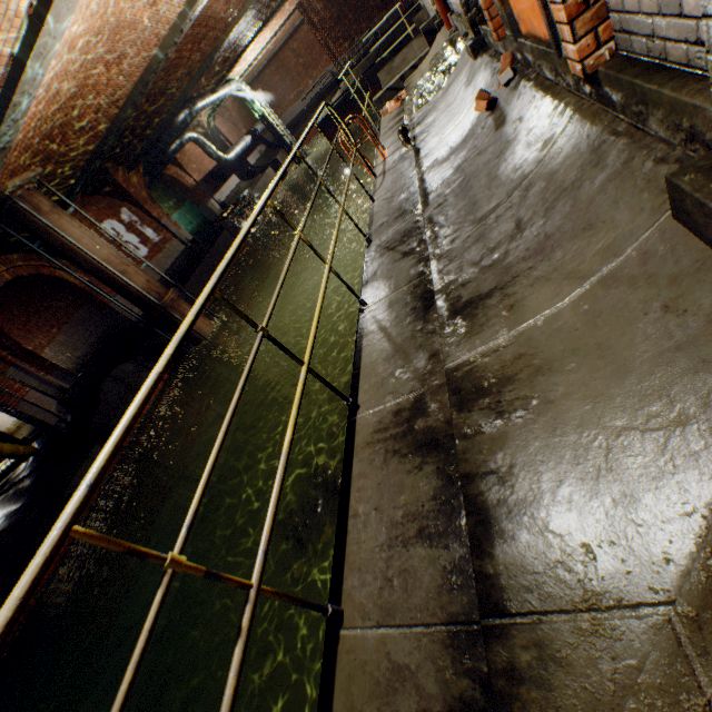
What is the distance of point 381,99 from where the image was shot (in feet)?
31.0

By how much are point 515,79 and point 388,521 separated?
393cm

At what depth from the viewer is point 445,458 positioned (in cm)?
190

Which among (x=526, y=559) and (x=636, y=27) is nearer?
(x=526, y=559)

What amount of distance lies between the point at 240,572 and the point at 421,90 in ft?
39.4

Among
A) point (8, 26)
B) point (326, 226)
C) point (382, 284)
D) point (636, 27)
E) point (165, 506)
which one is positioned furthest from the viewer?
point (326, 226)

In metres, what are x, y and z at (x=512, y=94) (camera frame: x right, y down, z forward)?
(1.43, -2.40, 3.26)

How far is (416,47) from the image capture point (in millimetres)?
11875

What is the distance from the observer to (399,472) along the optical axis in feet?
6.70

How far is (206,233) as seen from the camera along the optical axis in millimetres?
22812

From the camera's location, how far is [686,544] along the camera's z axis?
1015 millimetres

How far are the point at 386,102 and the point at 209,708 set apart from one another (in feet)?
49.9

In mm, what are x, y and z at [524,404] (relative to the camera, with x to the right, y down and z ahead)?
(782, 224, 1651)

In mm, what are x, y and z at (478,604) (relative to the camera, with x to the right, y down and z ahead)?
(456, 922, 1320)

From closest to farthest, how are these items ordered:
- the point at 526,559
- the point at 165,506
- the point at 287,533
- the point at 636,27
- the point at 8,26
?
the point at 526,559 < the point at 636,27 < the point at 8,26 < the point at 287,533 < the point at 165,506

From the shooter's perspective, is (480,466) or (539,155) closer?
(480,466)

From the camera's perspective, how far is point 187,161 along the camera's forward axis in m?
20.6

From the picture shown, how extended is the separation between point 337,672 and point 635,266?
220 cm

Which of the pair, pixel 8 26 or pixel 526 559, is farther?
pixel 8 26

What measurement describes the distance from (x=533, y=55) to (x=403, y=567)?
3.85m

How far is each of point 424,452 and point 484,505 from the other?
1.76 ft

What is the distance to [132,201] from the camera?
16594 millimetres

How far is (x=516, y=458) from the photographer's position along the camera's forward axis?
1.53 meters
